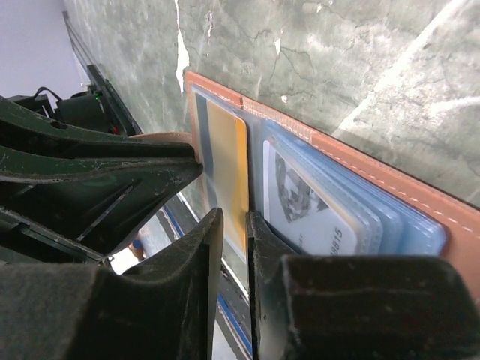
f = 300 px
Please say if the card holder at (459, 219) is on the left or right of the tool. Right.
